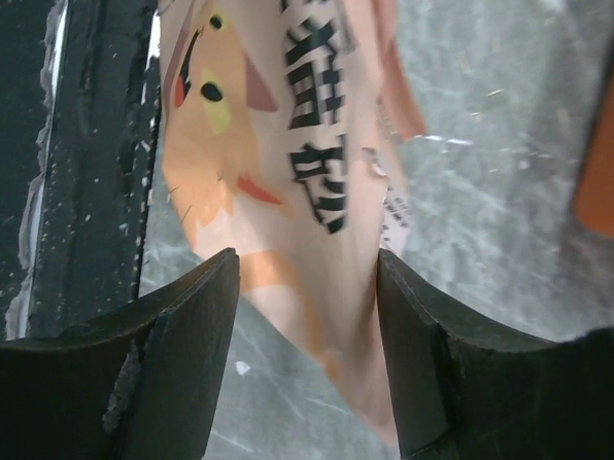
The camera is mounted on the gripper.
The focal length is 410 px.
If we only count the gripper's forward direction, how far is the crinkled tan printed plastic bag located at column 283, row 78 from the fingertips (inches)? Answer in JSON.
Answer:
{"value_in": 1.2}
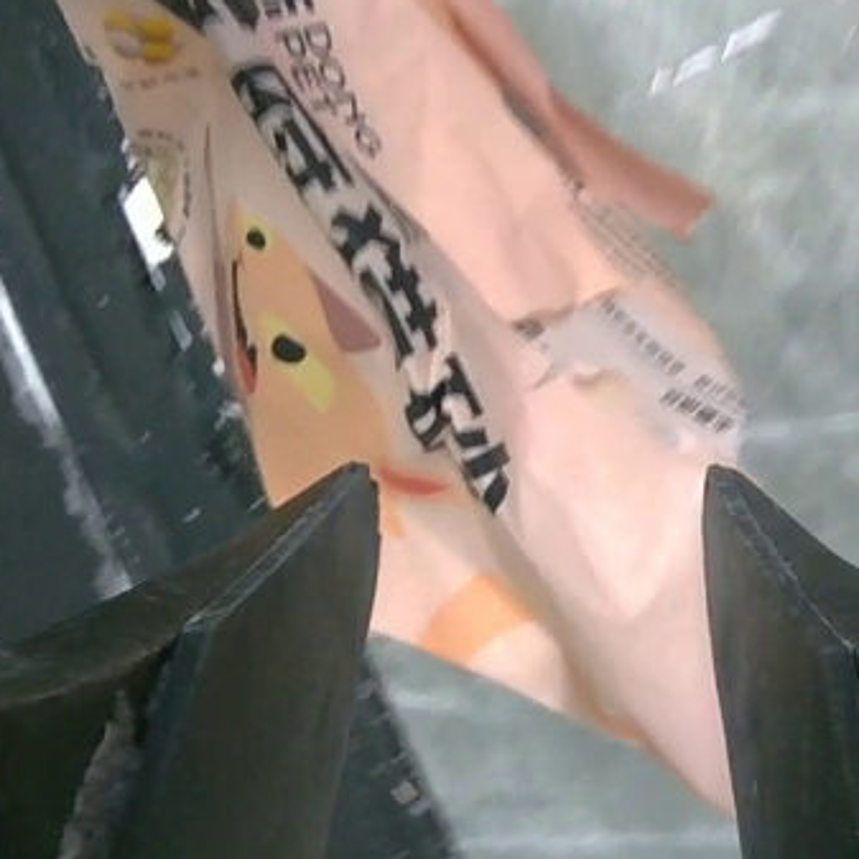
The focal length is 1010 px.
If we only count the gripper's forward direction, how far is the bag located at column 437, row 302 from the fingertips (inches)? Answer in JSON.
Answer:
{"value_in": 2.3}
